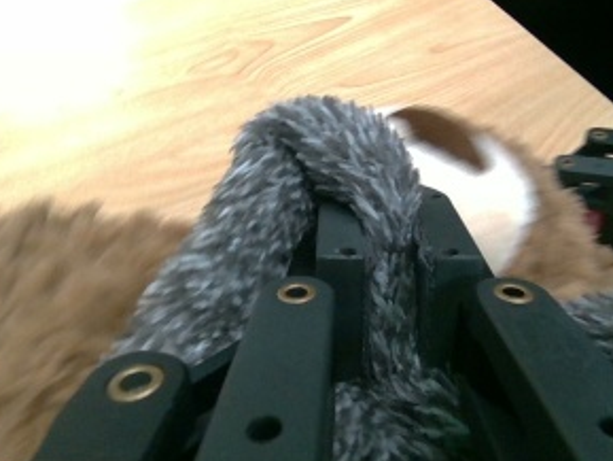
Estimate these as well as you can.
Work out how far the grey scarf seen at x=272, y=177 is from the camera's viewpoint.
Maybe 101 millimetres.
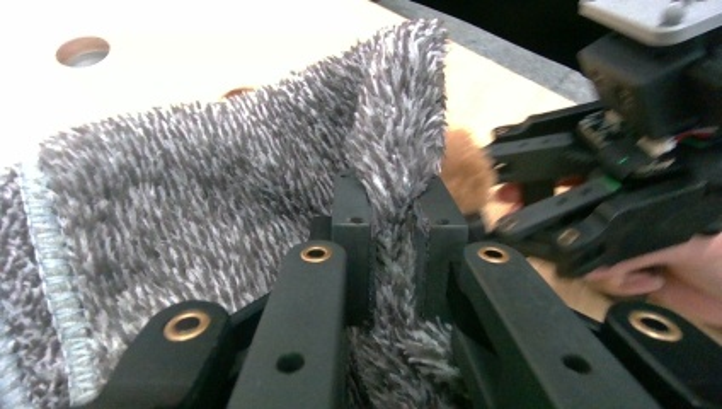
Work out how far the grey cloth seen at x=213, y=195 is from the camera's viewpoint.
Maybe 145 millimetres.
